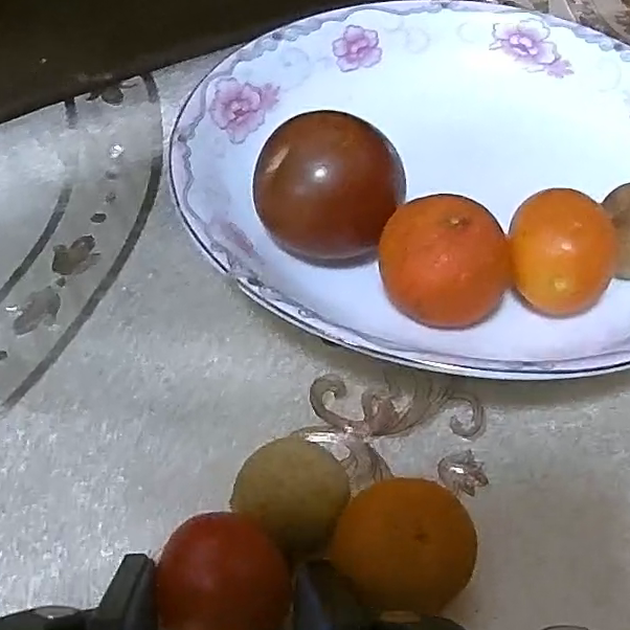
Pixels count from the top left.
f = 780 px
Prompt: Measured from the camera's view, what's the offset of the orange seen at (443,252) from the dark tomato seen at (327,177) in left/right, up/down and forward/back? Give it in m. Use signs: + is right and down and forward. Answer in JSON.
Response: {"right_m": 0.027, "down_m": 0.021, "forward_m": -0.011}

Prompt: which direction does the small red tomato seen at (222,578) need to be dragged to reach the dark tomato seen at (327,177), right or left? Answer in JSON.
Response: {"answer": "right"}

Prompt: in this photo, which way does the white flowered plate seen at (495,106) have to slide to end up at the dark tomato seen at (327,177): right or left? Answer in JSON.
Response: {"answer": "left"}

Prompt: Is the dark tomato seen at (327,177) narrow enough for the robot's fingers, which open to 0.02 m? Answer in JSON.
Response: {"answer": false}

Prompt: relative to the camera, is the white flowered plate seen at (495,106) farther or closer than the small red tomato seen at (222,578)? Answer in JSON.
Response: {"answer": "farther"}

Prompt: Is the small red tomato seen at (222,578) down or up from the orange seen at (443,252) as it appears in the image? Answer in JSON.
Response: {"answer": "down"}

